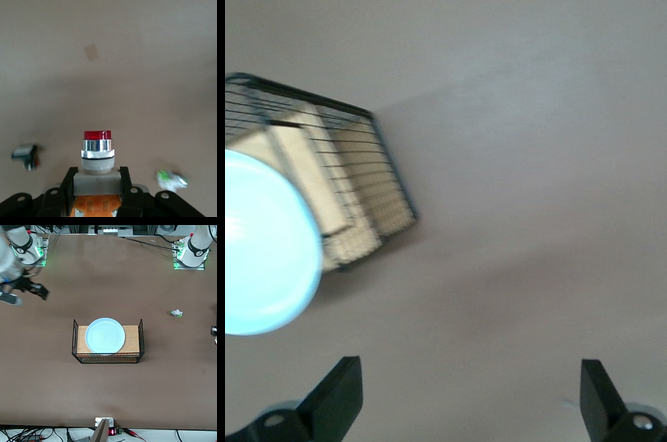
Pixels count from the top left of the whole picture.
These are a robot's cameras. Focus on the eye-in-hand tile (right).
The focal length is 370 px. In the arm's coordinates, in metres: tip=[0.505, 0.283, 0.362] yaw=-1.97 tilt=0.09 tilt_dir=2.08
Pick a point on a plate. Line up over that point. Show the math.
Plate: at (246, 241)
Where the gripper would land: (503, 227)
Gap right in the picture ≈ -0.247 m
Gap up in the picture ≈ 0.015 m (measured parallel to the ground, though from here the point appears below the landing spot)
Picture right, in the arm's axes = (cos(yaw), sin(yaw)) = (cos(-1.97), sin(-1.97)) = (-0.389, -0.921)
Picture up, in the arm's axes = (-sin(yaw), cos(yaw)) = (0.921, -0.389)
Move = gap right * picture right + gap up * picture up = -0.247 * (-0.389, -0.921) + 0.015 * (0.921, -0.389) = (0.110, 0.222) m
Target = tip + move = (0.505, 0.283) + (0.110, 0.222) = (0.615, 0.505) m
Distance to move = sqrt(0.110^2 + 0.222^2) = 0.248 m
Lined up before moving (within 0.02 m)? 0.248 >= 0.02, so no
